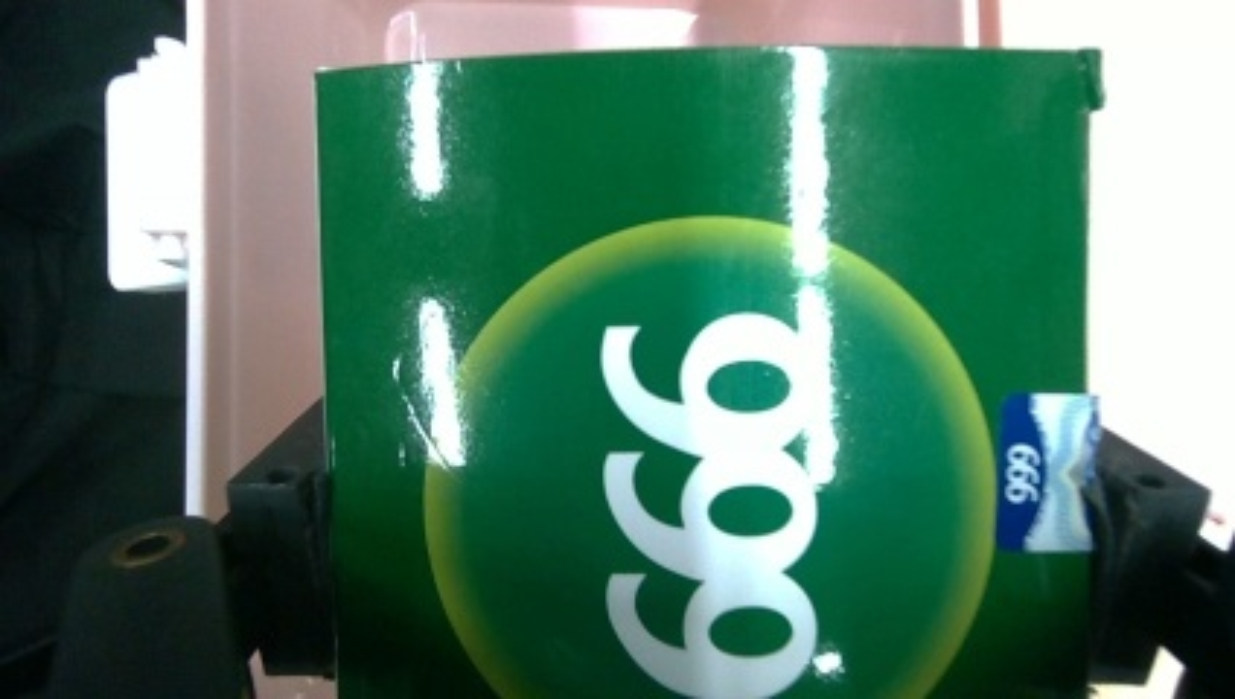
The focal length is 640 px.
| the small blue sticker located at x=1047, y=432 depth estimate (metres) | 0.065 |
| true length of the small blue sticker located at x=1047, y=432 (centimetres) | 1.7 |
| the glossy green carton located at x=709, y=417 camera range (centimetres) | 6.3 |
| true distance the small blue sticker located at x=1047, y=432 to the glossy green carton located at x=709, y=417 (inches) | 1.4 |
